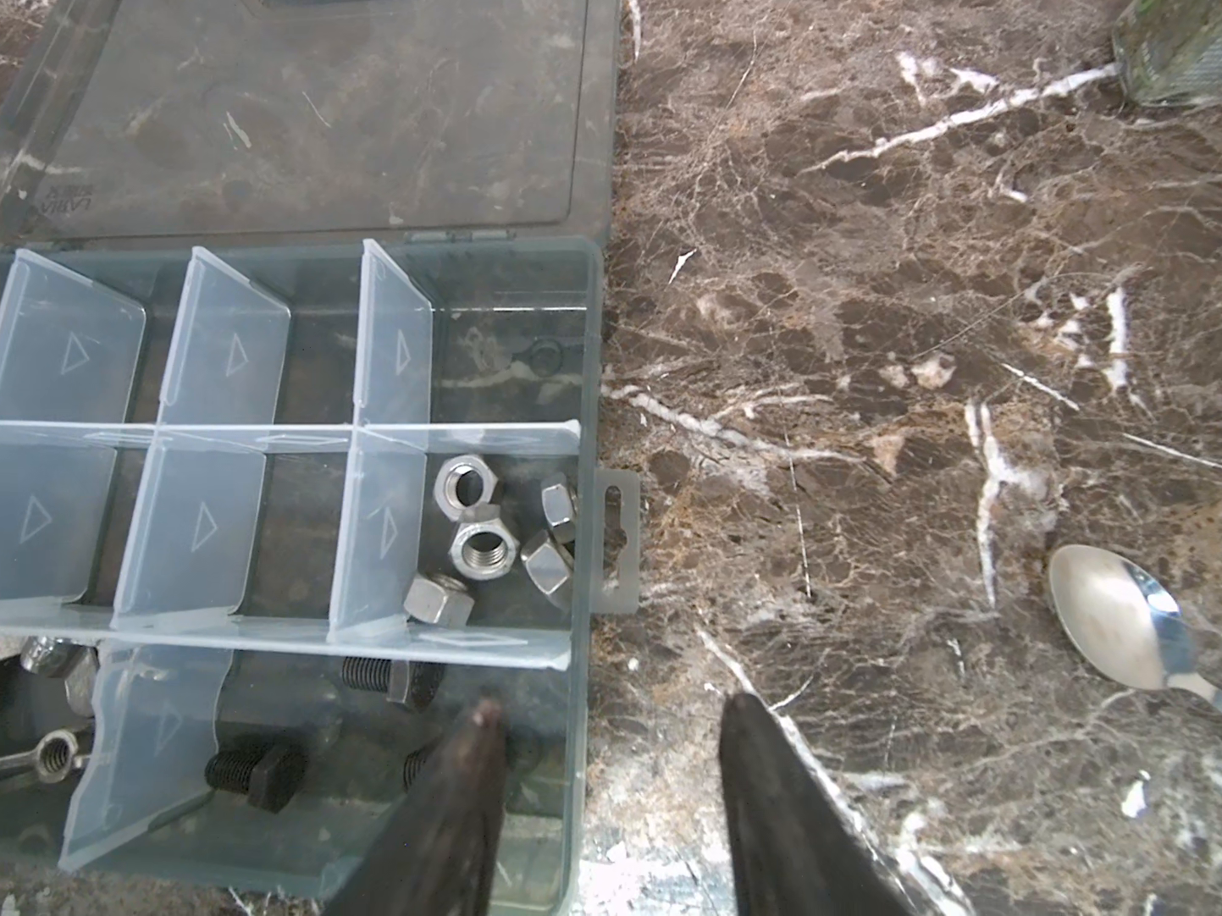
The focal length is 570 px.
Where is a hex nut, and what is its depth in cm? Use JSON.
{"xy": [436, 600], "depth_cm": 20.2}
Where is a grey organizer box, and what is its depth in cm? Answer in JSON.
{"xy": [210, 346], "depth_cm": 21.4}
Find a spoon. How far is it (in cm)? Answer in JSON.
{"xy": [1119, 610], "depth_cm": 18.9}
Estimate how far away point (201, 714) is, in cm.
21.1
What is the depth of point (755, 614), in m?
0.214
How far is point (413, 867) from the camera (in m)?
0.061
